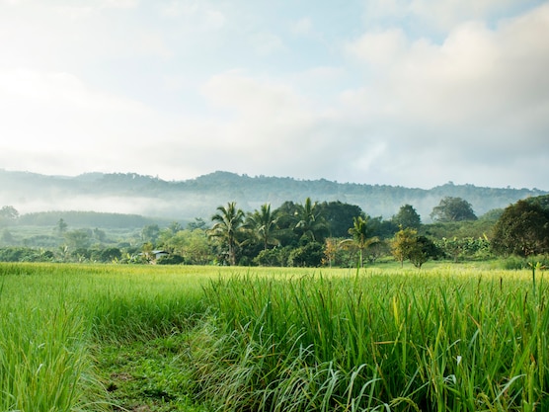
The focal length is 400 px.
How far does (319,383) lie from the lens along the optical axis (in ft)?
8.67

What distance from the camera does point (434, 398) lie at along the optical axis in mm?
2346

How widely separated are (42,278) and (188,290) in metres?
6.61

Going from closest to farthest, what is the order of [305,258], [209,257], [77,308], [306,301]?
[306,301] → [77,308] → [305,258] → [209,257]

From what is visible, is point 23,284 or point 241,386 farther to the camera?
point 23,284

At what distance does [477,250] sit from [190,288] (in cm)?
4850

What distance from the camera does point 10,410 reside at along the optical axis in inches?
75.9

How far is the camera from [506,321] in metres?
2.43

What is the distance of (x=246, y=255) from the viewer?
5025cm

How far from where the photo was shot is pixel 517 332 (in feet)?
8.19

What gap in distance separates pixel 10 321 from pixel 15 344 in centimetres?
64

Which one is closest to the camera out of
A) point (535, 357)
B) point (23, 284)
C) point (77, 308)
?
point (535, 357)

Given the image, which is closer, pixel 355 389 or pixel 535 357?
pixel 535 357

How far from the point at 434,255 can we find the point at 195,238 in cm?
3570

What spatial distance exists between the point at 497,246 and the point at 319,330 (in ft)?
138

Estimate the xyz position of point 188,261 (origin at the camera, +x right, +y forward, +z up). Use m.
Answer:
(-11.93, 54.13, -7.66)

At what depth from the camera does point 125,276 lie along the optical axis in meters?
13.3

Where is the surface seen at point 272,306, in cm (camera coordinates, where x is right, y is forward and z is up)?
(-3, 378, -97)

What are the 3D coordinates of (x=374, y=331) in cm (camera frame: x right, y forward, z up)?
(68, 270, -85)

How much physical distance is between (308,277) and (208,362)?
1.93m

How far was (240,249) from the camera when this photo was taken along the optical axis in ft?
163

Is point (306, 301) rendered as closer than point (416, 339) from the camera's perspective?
No

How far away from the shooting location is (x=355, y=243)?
140ft
